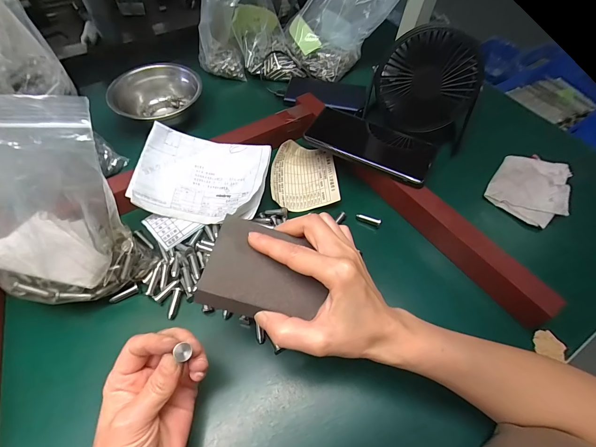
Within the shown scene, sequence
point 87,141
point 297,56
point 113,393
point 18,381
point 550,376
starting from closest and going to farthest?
point 87,141 < point 113,393 < point 550,376 < point 18,381 < point 297,56

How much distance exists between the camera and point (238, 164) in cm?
37.5

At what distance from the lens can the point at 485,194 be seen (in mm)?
397

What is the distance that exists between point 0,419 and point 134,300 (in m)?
0.130

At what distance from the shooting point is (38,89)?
300mm

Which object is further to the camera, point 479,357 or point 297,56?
point 297,56

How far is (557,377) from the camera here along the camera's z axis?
0.767ft

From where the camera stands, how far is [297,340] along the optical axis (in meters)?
0.204

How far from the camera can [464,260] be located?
1.066ft

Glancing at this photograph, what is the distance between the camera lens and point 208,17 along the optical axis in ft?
1.541

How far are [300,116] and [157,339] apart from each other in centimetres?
33.2

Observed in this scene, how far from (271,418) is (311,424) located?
0.035m

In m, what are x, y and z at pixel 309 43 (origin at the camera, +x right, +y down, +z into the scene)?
(0.020, -0.300, 0.508)

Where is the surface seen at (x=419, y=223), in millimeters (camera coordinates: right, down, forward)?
(144, 0, 360)

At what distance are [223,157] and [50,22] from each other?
0.513m

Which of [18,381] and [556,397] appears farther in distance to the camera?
[18,381]

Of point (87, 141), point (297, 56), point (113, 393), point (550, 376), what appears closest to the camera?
point (87, 141)

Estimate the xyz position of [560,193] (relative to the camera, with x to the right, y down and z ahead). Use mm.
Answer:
(328, -37, 381)

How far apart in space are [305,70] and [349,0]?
13.1 cm

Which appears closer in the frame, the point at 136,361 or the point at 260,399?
the point at 136,361

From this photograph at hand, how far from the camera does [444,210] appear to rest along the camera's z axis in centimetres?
33.6

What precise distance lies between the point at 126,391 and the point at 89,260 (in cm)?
12.2

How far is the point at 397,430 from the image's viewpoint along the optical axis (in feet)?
0.829
